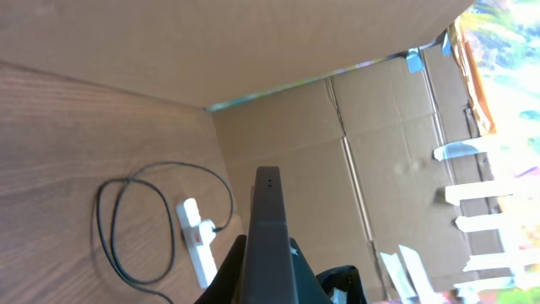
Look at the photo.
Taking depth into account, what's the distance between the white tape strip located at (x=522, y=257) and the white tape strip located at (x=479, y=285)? ~15.9 cm
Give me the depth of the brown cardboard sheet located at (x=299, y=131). ~96.4 cm
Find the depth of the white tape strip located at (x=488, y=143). ~87.2 cm
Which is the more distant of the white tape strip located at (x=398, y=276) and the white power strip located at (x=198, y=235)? the white tape strip
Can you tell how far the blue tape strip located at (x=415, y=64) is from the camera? ~88.8 cm
